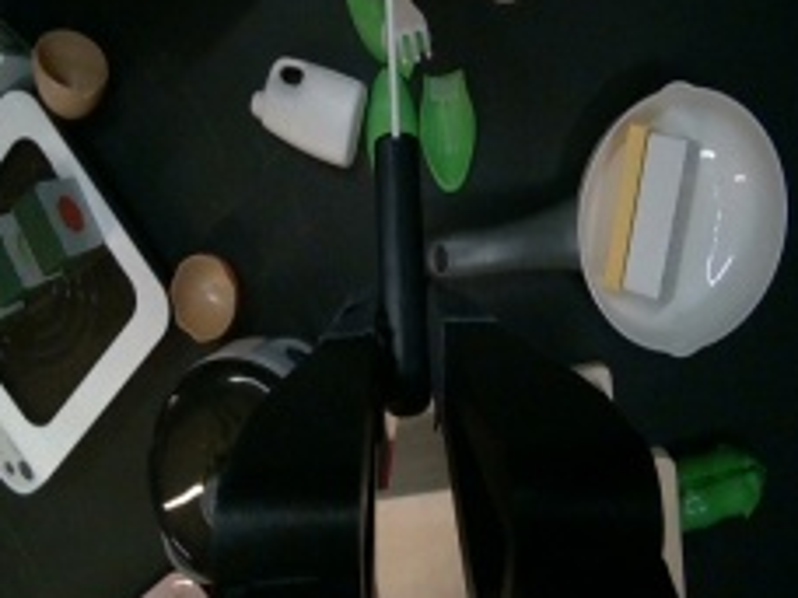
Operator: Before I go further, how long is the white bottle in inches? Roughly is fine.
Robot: 3
